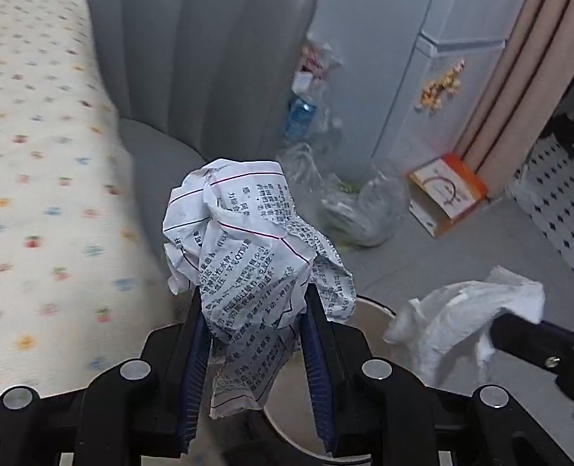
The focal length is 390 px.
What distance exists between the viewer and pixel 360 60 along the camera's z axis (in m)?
0.993

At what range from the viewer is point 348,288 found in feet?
0.447

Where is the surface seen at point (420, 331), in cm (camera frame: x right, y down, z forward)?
(7.3, 5.5, 20.3)

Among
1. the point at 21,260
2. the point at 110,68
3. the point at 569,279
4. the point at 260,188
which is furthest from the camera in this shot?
the point at 569,279

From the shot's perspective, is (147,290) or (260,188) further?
(147,290)

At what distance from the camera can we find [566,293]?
1198 mm

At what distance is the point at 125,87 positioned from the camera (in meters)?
0.626

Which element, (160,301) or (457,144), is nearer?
(160,301)

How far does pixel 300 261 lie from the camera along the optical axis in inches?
4.41

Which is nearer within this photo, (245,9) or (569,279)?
(245,9)

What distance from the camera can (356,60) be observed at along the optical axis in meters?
1.006

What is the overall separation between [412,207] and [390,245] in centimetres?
18.7

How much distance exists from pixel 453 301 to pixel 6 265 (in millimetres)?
229

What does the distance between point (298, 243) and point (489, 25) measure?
3.534ft

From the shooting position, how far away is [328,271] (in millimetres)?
133

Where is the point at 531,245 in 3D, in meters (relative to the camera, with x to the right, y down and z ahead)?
(0.942, 0.067, 1.302)

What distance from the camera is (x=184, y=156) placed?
63.6 centimetres

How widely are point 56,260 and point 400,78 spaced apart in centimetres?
93.9

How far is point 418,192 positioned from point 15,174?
46.61 inches

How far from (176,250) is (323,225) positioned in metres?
0.915

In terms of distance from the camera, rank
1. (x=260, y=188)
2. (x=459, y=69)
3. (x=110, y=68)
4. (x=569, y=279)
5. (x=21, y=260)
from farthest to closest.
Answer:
(x=569, y=279)
(x=459, y=69)
(x=110, y=68)
(x=21, y=260)
(x=260, y=188)

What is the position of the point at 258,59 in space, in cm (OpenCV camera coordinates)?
(-3.2, -21.2, 44.6)

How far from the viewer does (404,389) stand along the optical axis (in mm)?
76
